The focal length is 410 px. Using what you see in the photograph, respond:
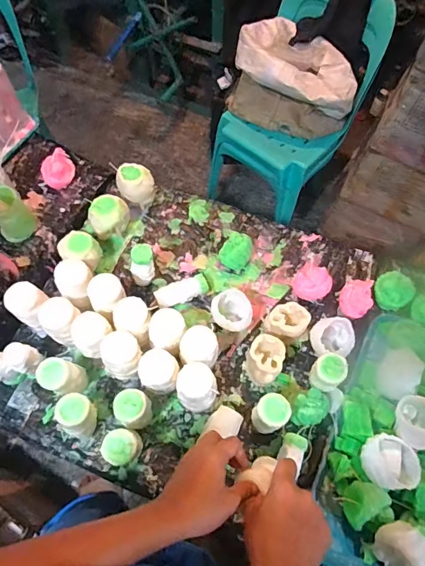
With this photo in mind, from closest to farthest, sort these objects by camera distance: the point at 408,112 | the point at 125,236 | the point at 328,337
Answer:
the point at 328,337
the point at 125,236
the point at 408,112

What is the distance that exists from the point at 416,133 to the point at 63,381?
3.594 feet

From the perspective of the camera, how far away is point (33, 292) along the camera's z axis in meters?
0.709

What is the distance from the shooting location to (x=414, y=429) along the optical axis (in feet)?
2.112

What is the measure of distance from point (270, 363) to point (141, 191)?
43.5 cm

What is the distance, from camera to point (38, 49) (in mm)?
2088

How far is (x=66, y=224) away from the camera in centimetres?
89.1

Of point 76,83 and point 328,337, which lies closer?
point 328,337

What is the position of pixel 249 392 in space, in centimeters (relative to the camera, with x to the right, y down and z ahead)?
(6.6, 19.8, 74.8)

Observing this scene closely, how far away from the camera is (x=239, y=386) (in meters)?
0.751

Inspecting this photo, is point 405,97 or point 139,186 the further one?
point 405,97

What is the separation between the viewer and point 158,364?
0.655m

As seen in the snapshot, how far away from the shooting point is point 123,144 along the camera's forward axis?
1.861 m

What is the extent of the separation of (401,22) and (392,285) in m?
1.199

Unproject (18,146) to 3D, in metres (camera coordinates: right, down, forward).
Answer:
(-0.452, -0.317, 0.964)

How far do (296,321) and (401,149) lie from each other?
75.0cm

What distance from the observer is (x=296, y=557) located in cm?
43.2

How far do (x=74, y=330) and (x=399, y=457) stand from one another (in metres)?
0.554

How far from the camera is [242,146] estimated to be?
1372 mm

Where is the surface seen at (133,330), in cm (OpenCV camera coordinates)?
(-13.2, 7.9, 69.5)

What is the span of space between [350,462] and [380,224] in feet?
3.288

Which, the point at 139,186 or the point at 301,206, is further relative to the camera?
the point at 301,206

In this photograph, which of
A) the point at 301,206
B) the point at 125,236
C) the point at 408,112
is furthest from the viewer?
the point at 301,206
